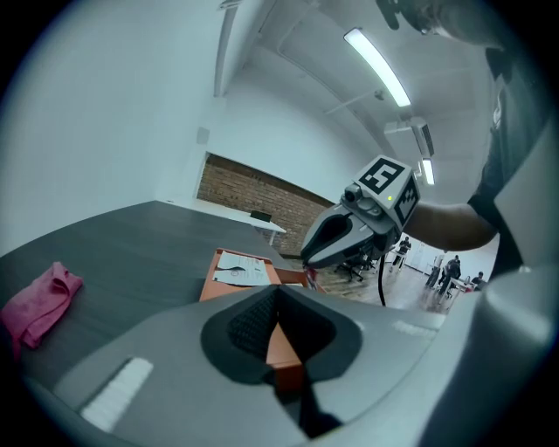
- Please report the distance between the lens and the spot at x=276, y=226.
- 4.6ft
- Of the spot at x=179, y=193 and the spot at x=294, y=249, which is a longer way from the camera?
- the spot at x=294, y=249
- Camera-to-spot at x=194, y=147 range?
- 4.2ft
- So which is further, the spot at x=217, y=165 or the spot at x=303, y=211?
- the spot at x=303, y=211
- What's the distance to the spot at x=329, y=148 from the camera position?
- 7.0ft
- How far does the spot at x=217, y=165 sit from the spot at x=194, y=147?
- 1.3ft
